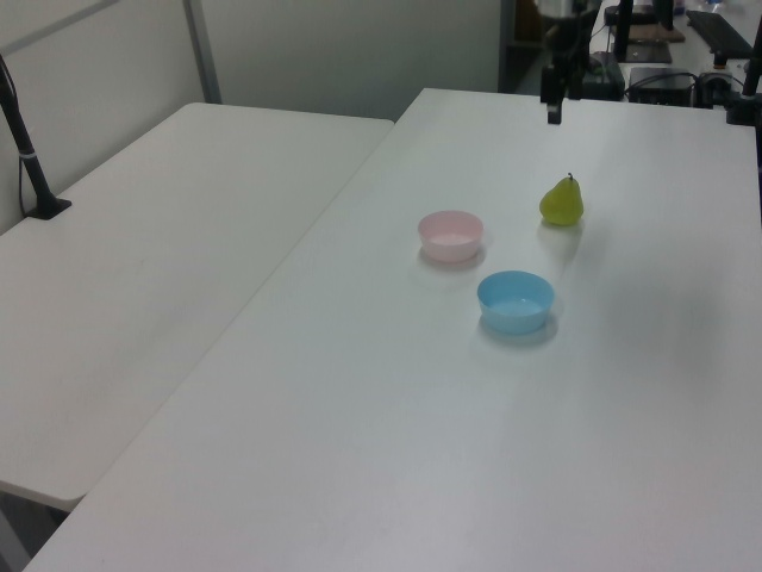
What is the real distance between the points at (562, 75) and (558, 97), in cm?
3.7
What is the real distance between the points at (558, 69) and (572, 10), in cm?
8.6
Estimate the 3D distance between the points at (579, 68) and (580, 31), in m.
0.092
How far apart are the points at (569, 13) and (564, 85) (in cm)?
11.2
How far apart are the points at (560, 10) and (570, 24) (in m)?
0.030
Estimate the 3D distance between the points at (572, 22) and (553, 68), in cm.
7.2
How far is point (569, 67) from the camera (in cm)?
114.1
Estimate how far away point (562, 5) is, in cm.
106.7
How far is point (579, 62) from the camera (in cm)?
116.0
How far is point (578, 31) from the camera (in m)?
1.095
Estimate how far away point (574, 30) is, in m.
1.093
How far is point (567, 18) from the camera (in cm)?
108.9
